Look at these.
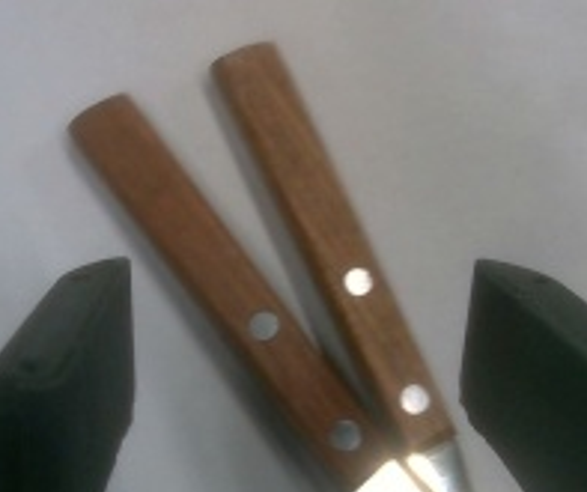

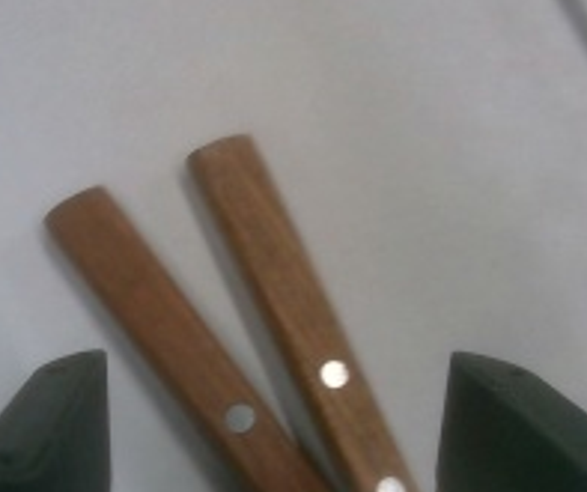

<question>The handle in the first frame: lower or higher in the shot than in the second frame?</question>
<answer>higher</answer>
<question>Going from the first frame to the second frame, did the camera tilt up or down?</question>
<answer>up</answer>
